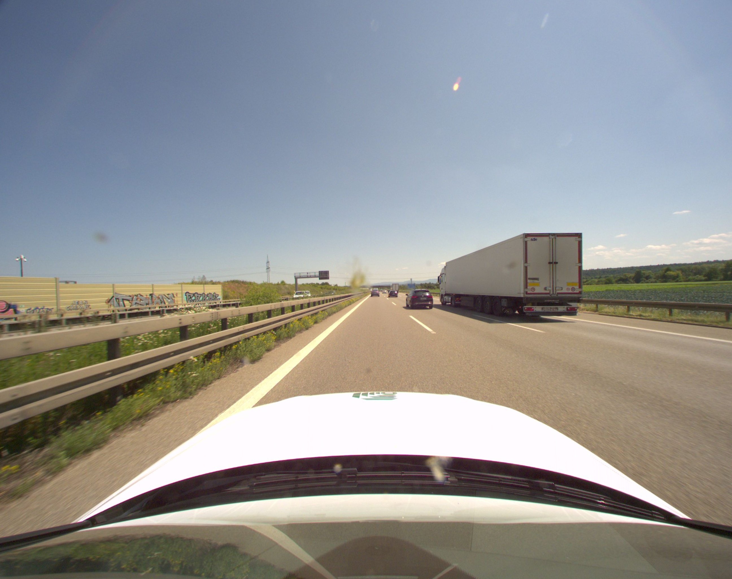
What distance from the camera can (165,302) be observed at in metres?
36.3

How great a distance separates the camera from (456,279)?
2251cm

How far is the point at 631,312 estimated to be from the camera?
46.9 feet

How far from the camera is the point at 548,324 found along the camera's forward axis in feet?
38.4

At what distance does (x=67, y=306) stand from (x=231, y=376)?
1248 inches

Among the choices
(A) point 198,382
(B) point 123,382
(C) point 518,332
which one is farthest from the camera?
(C) point 518,332

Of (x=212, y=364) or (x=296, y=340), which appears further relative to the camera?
(x=296, y=340)

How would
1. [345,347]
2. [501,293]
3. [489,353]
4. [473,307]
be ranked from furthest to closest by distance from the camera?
1. [473,307]
2. [501,293]
3. [345,347]
4. [489,353]

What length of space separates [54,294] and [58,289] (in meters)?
0.55

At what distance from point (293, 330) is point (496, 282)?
1143cm

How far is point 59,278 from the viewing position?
2424 centimetres

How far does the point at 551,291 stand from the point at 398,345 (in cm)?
752

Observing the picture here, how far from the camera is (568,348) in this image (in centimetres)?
709

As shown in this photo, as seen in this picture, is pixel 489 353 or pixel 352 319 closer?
pixel 489 353

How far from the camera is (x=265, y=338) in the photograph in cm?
661

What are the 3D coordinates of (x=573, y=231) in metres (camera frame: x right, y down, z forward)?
(8.29, -2.29, 11.21)

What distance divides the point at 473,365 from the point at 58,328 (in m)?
7.90

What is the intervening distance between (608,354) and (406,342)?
479cm

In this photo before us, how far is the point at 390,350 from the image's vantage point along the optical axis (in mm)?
6997

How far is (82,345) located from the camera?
3.08m

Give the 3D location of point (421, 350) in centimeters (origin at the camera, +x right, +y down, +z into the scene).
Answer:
(128, 157, 698)

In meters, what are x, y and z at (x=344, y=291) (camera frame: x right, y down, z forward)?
(-4.03, 0.46, 41.23)

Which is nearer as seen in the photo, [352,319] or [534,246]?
[534,246]
